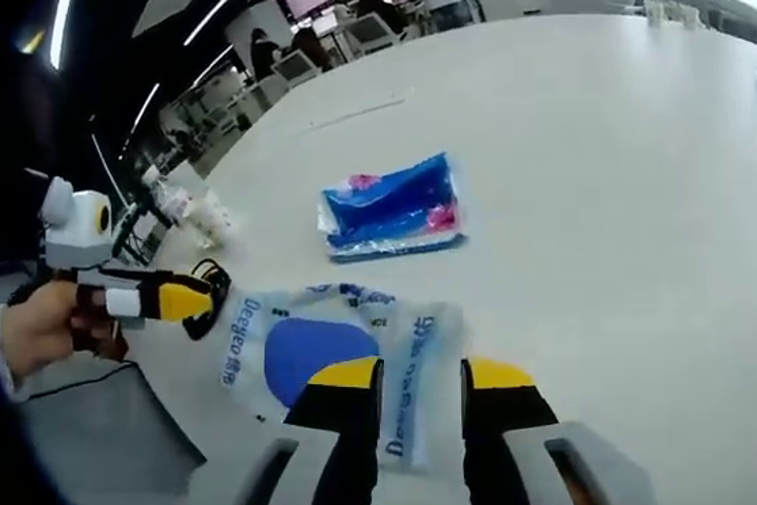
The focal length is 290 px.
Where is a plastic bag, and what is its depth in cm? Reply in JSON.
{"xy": [403, 212], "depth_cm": 25.9}
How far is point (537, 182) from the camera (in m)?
0.234
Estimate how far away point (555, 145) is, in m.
0.256
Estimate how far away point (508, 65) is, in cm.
43.2
